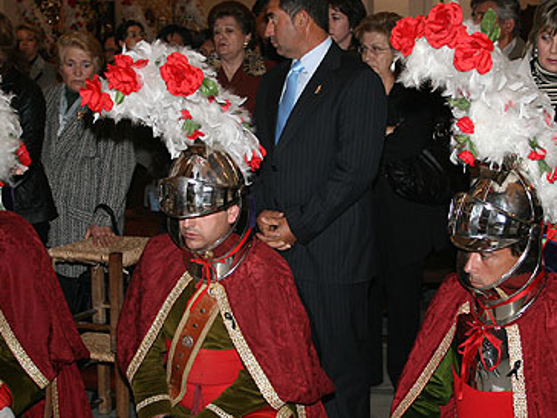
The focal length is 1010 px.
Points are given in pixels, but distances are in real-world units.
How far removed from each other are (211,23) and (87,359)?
7.15 feet

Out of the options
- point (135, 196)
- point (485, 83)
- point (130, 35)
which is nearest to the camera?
point (485, 83)

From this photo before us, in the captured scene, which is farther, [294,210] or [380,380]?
[380,380]

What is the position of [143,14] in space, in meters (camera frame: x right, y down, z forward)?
(-1.78, -2.56, 13.36)

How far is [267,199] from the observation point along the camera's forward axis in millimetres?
4110

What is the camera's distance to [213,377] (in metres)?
3.44

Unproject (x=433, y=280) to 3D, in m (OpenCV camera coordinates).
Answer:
(1.09, 0.50, 7.02)

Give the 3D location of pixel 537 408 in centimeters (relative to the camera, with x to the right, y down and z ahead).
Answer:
(75, 57, 287)

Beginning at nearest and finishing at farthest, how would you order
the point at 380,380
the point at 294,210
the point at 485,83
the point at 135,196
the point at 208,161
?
the point at 485,83, the point at 208,161, the point at 294,210, the point at 380,380, the point at 135,196

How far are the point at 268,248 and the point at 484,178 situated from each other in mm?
922

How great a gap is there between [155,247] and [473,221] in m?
1.26

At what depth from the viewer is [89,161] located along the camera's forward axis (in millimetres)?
5403

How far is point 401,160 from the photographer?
4713 millimetres

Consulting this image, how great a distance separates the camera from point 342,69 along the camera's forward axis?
3983 mm

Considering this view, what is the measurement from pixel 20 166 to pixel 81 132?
1207mm

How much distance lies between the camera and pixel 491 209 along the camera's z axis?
2.86 m

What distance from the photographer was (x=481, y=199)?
2884mm

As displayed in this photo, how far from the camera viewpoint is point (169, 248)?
360cm

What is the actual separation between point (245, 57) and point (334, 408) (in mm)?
3066

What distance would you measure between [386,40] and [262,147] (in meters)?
1.28

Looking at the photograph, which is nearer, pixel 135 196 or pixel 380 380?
pixel 380 380

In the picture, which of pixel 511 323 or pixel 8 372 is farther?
pixel 8 372

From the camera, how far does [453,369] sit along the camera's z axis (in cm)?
312
